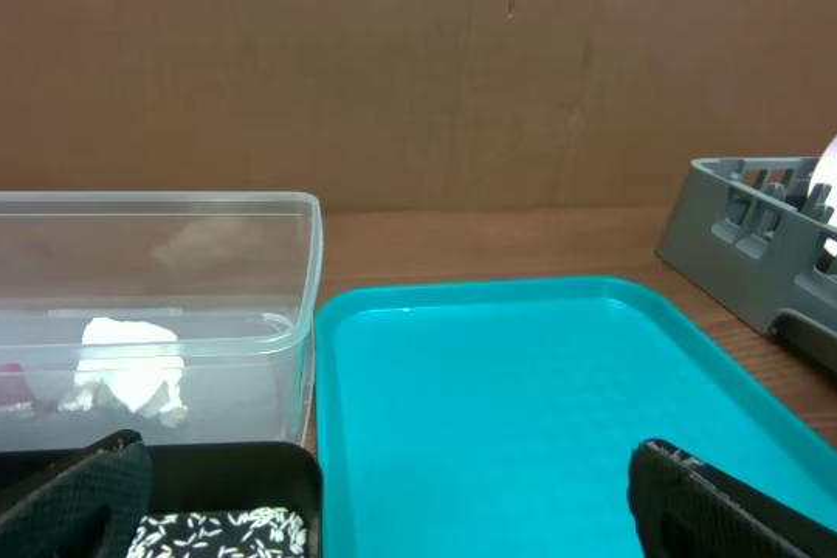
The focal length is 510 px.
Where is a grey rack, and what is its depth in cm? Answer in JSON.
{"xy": [747, 233], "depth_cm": 44.5}
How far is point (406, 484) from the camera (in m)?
0.282
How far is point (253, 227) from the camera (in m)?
0.376
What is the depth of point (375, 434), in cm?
31.2
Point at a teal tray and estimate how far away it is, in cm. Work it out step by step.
Location: (499, 385)
Opposite edges: (318, 423), (790, 413)
Apparent span = √((790 - 318)² + (423 - 413)²) = 472 px
Physical span ≈ 31.3 cm
Distance = focal length · physical span / apparent span = 510 · 31.3 / 472 = 33.8 cm
